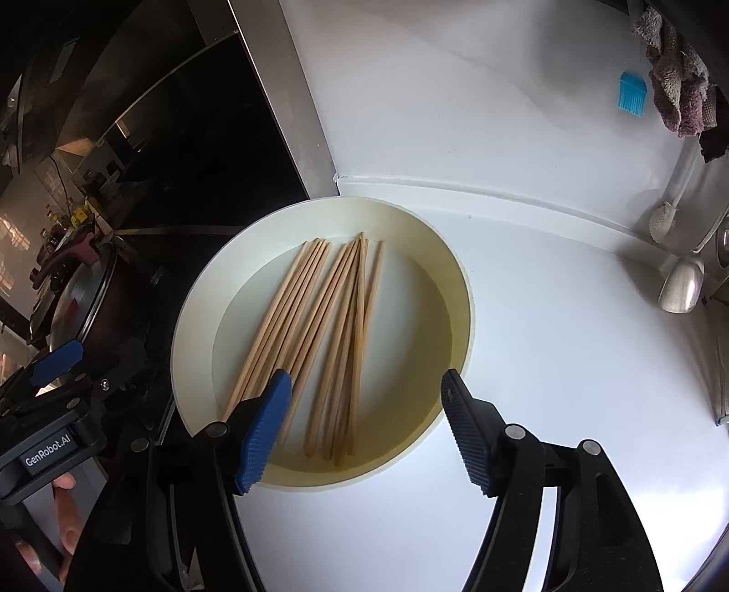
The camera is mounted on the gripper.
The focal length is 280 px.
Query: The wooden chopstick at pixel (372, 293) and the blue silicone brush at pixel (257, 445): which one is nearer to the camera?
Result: The blue silicone brush
